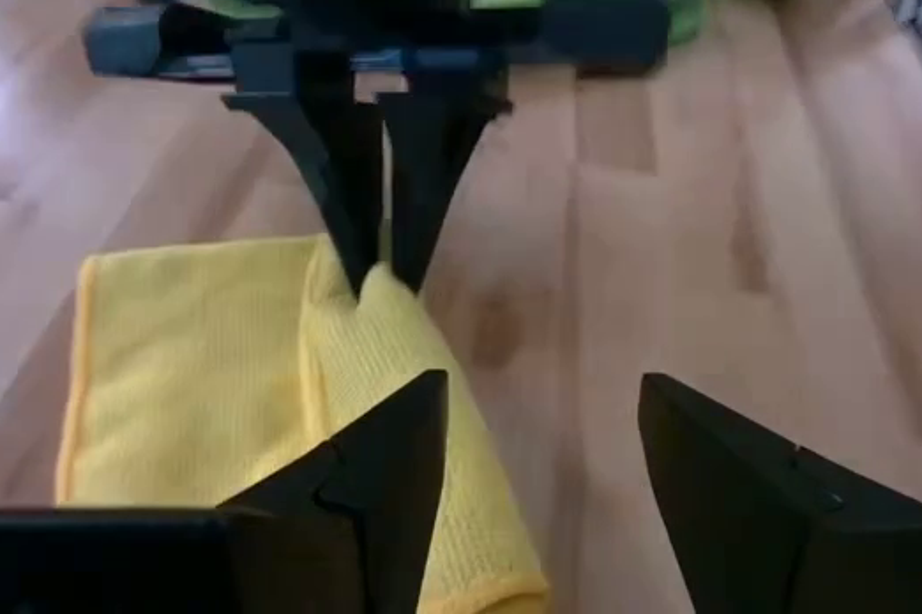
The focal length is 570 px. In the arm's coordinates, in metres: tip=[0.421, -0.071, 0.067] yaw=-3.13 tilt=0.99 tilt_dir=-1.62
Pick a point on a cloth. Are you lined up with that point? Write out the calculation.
Cloth: pixel (237, 359)
Spot straight below the gripper: (520, 500)
Gap right in the image ≈ -0.092 m
Gap up in the image ≈ 0.048 m
Image right, in the arm's axes = (cos(yaw), sin(yaw)) = (cos(-3.13), sin(-3.13)) = (-1.000, -0.012)
Image up, in the arm's axes = (-sin(yaw), cos(yaw)) = (0.012, -1.000)
Move = gap right × image right + gap up × image up = -0.092 × (-1.000, -0.012) + 0.048 × (0.012, -1.000) = (0.093, -0.047) m
New position = tip + move = (0.421, -0.071) + (0.093, -0.047) = (0.514, -0.118) m
Distance to move = √(0.093² + (-0.047)²) = 0.104 m
Lined up (within 0.02 m)? 0.104 ≥ 0.02, so no
